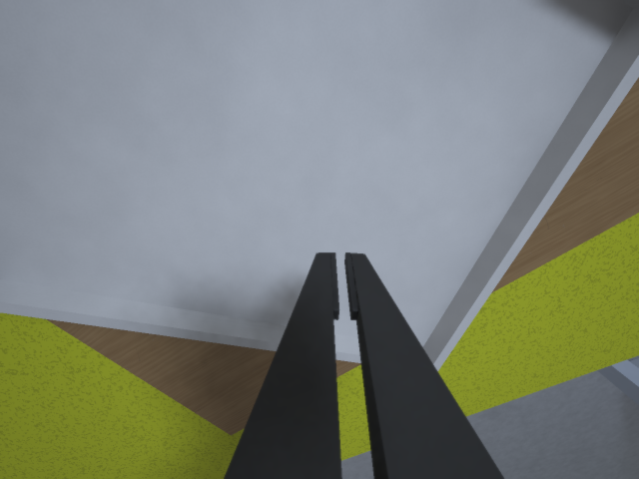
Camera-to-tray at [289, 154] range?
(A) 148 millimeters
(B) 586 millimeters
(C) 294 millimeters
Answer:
A
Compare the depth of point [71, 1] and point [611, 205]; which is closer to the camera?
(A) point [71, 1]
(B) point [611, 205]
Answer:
A
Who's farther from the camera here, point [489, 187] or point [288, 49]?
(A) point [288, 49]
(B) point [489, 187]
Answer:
B
